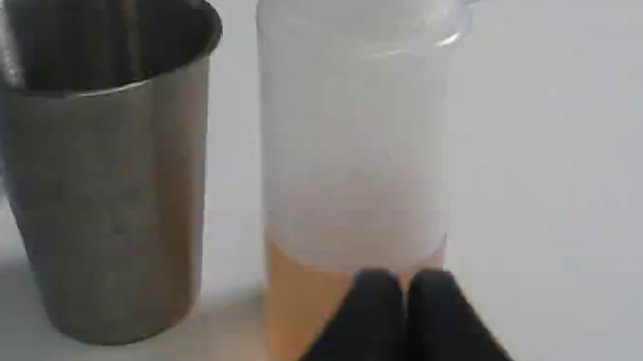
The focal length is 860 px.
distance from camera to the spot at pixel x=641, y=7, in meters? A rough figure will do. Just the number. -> 0.64
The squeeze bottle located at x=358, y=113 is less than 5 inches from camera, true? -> No
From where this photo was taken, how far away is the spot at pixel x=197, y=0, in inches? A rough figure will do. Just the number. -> 13
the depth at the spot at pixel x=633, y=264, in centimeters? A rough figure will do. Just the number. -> 40
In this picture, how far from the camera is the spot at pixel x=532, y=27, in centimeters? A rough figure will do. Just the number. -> 60
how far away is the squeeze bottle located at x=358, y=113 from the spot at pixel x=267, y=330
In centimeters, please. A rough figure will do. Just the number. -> 12
